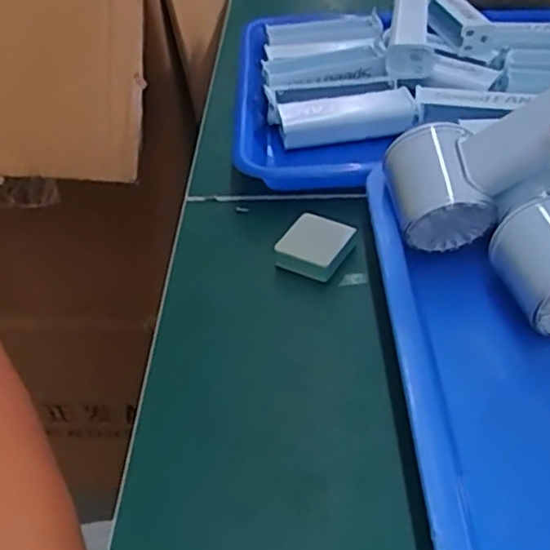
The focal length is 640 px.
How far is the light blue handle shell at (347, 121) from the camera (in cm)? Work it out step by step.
Edges: (279, 128), (417, 109)
Actual span: about 10.3 cm
Apparent span = sqrt((417 - 279)^2 + (128 - 109)^2) = 139 px
Distance = focal length * actual span / apparent span = 640 * 10.3 / 139 = 47.4 cm
